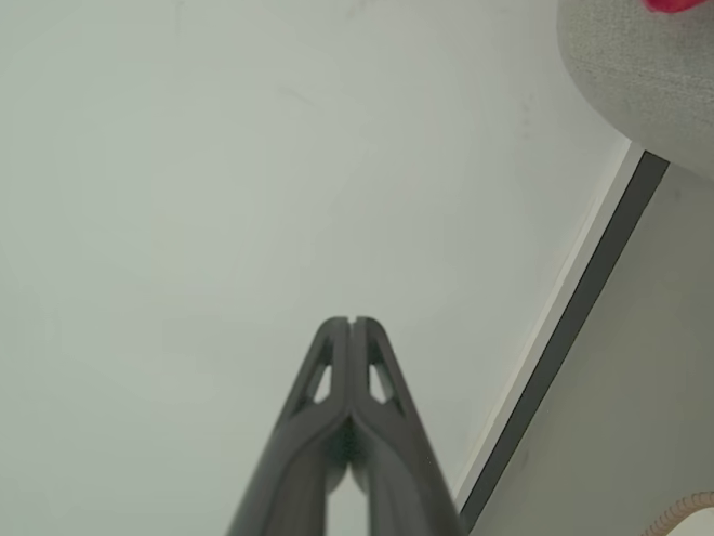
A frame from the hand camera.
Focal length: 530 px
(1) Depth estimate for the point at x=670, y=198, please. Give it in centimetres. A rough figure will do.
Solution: ~67 centimetres
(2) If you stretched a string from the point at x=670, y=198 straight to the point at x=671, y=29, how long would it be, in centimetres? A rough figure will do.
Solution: ~49 centimetres
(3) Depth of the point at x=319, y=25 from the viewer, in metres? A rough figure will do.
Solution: ~0.57 metres
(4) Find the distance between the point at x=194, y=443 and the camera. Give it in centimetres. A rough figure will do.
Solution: ~78 centimetres
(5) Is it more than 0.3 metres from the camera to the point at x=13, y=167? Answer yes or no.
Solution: Yes
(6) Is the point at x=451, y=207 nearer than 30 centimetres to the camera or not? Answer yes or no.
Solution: No
